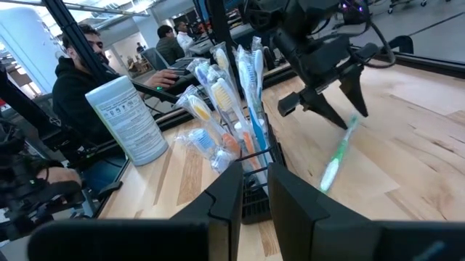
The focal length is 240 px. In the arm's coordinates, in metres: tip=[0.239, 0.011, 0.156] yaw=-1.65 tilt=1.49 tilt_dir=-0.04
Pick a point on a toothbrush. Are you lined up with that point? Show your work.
Toothbrush: at (331, 170)
Where the gripper would land if lowered straight down: below the image
Offset right in the image ~ 0.070 m
Offset up in the image ~ 0.183 m
Image right, in the arm's axes = (cos(yaw), sin(yaw)) = (cos(-1.65), sin(-1.65)) = (-0.079, -0.997)
Image up, in the arm's axes = (-sin(yaw), cos(yaw)) = (0.997, -0.079)
Move = offset right * image right + offset up * image up = 0.070 * (-0.079, -0.997) + 0.183 * (0.997, -0.079) = (0.177, -0.084) m
New position = tip + move = (0.239, 0.011) + (0.177, -0.084) = (0.416, -0.073) m
Distance to move = sqrt(0.177**2 + (-0.084)**2) = 0.196 m
Lined up (within 0.02 m)? 0.196 >= 0.02, so no
